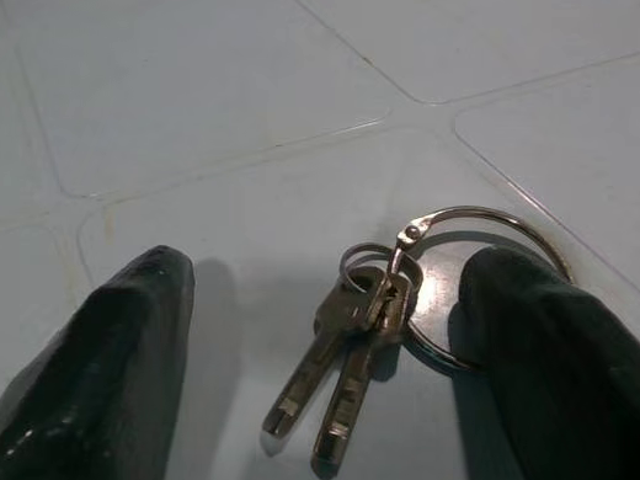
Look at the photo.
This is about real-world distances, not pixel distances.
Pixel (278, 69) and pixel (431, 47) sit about 5.4 centimetres from each other.
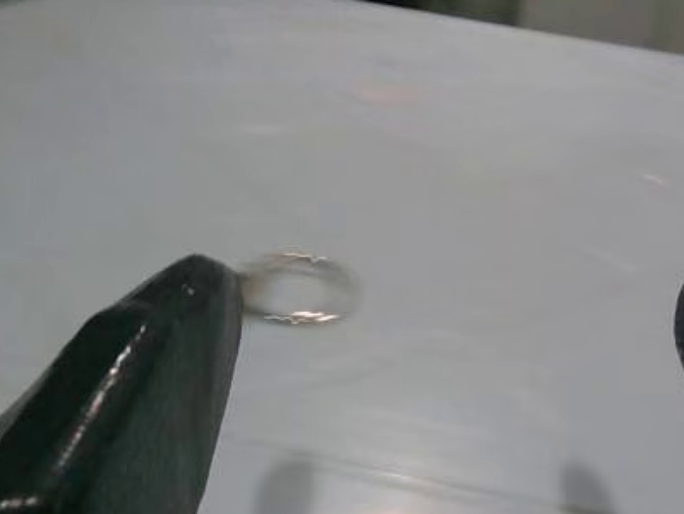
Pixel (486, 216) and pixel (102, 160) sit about 20.3 centimetres from each other.
